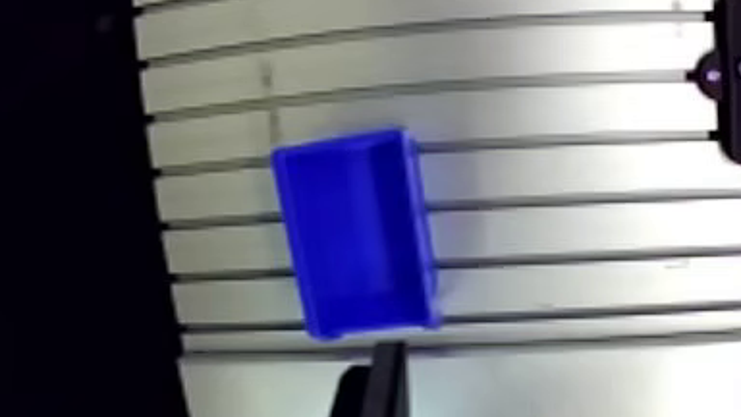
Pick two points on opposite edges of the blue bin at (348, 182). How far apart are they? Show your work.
Physical span ≈ 10.6 cm
Edges: (290, 248), (425, 225)
Apparent span = sqrt((425 - 290)^2 + (248 - 225)^2) = 137 px
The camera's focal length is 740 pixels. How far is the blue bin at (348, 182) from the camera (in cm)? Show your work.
Depth = focal length * physical span / apparent span = 740 * 10.6 / 137 = 57.3 cm
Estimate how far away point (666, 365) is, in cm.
63.4
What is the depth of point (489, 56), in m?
0.583
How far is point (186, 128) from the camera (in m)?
0.617
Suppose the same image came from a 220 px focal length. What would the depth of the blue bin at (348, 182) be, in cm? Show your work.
Depth = focal length * physical span / apparent span = 220 * 10.6 / 137 = 17.0 cm
